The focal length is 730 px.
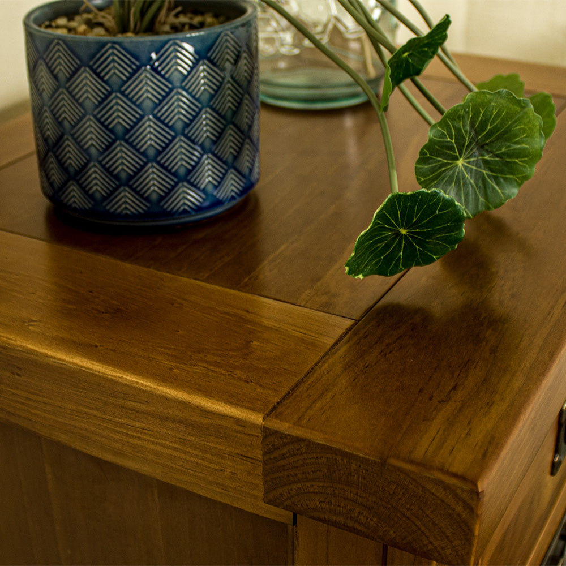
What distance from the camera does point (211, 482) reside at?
40cm

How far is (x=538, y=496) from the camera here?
22.0 inches

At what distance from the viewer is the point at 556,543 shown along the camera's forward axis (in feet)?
2.27

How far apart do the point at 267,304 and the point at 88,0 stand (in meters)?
0.30

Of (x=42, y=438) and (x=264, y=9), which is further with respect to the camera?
(x=264, y=9)

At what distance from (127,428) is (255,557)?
13 centimetres

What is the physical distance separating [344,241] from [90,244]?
0.61 feet

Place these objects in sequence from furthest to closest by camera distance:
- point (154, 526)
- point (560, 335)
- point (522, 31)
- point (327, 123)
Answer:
point (522, 31) → point (327, 123) → point (154, 526) → point (560, 335)

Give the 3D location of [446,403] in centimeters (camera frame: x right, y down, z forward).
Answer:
(8, 6, 36)

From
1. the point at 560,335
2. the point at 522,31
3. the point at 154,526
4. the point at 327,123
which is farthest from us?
the point at 522,31

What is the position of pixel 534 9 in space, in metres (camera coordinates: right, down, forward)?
(0.56, -0.61, 1.62)

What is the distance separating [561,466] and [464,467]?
0.32 meters

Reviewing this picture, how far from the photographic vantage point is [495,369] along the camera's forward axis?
38 centimetres

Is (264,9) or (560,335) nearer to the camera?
(560,335)

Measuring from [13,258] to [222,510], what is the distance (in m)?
0.23

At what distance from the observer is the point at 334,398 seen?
14.4 inches

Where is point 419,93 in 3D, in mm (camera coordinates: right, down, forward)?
(157, -219, 838)

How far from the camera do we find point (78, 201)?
0.53 m

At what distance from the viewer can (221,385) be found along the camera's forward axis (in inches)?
15.0

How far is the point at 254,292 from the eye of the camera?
47 centimetres

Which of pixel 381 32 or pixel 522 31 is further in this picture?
pixel 522 31

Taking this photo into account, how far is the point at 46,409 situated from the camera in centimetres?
44

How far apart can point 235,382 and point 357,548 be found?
11 cm
